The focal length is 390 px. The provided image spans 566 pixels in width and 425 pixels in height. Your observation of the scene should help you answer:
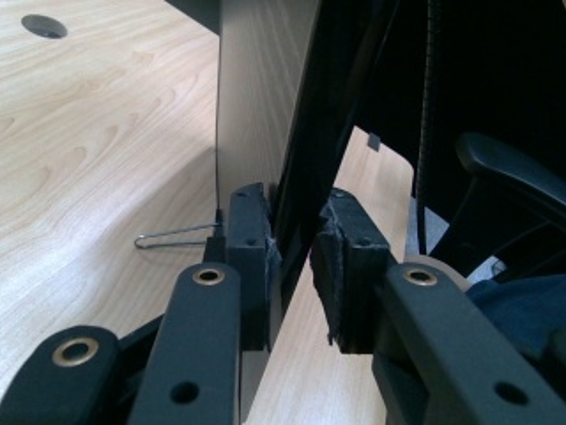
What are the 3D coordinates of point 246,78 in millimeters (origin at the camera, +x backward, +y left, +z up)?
(-194, 19, 68)

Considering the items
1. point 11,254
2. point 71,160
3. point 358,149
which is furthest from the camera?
point 358,149

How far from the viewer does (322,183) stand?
0.09m

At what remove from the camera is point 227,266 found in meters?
0.08

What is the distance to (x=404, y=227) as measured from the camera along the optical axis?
519 millimetres

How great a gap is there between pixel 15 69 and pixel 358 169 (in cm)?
43.4

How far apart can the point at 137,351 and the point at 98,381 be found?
1.6 centimetres

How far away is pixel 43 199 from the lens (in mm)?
293

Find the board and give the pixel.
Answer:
(266,107)

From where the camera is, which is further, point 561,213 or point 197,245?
point 561,213

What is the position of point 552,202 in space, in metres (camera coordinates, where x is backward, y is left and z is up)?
(-0.489, -0.324, 0.012)

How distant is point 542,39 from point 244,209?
28.09 inches

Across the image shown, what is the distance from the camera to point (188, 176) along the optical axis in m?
0.39

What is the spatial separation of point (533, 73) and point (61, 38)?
700 millimetres

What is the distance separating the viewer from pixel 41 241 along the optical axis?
0.27 meters

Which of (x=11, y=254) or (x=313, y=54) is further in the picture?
(x=11, y=254)

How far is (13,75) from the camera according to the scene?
14.19 inches

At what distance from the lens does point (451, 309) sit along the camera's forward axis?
2.65 inches
